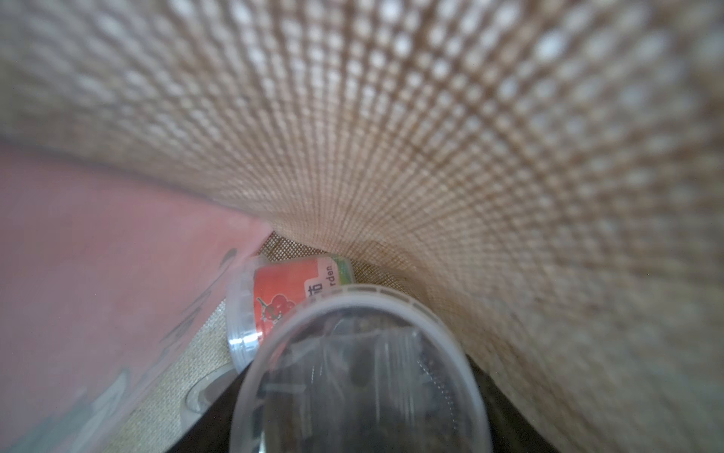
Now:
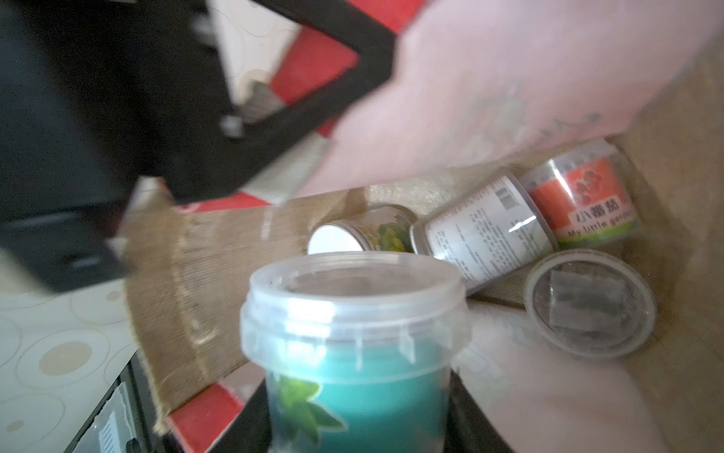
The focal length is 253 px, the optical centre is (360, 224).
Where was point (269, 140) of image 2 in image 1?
moved
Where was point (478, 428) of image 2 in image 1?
on the gripper
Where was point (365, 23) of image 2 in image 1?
moved
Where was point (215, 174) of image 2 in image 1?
moved
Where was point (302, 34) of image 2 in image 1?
moved
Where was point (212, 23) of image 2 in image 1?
moved
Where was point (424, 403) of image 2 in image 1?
moved
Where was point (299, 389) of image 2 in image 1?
moved
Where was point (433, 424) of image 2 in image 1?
moved
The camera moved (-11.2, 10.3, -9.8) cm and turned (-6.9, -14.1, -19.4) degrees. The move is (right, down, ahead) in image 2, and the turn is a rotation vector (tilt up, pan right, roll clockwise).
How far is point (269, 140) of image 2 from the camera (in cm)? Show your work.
Same point in image 1: it moved, so can't triangulate
Estimated depth: about 8.0 cm
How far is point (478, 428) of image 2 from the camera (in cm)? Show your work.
Same point in image 1: it moves with the camera, so can't triangulate
Estimated depth: about 6.2 cm
